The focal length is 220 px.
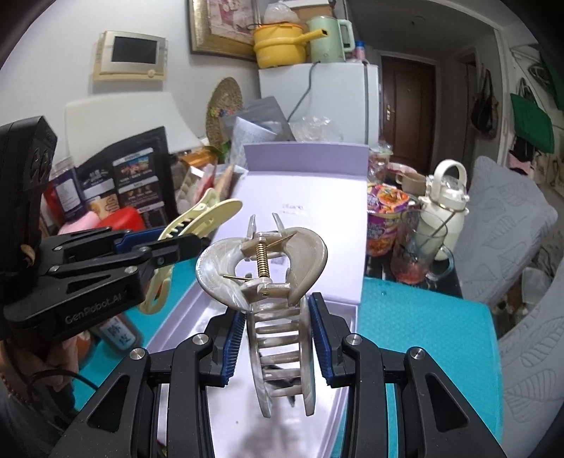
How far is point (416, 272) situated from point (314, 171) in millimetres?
248

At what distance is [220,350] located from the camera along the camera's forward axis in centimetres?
7.4

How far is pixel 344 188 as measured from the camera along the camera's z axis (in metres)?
0.33

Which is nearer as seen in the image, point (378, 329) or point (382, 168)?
point (378, 329)

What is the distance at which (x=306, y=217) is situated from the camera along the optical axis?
0.31 metres

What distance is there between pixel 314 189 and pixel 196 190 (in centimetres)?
22.0

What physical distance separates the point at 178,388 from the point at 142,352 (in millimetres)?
25

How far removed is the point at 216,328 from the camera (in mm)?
87

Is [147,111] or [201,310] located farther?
[147,111]

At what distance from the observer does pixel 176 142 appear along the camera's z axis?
468 millimetres

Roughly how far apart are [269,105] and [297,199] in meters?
0.27

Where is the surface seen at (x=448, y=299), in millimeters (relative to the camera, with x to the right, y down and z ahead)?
(272, 94, 257)

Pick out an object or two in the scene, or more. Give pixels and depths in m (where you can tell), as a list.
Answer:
- glass mug (418, 254)
- teal mat (423, 317): 0.248 m
- box (347, 310): 0.239 m
- noodle cup (386, 215): 0.328 m
- white kettle (446, 208): 0.295 m

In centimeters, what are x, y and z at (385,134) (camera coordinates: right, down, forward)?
(177.1, -173.5, 294.5)

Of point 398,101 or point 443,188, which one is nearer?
point 443,188

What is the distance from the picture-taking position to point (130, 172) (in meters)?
0.32

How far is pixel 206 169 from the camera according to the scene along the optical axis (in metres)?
0.40

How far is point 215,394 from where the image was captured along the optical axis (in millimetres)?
202
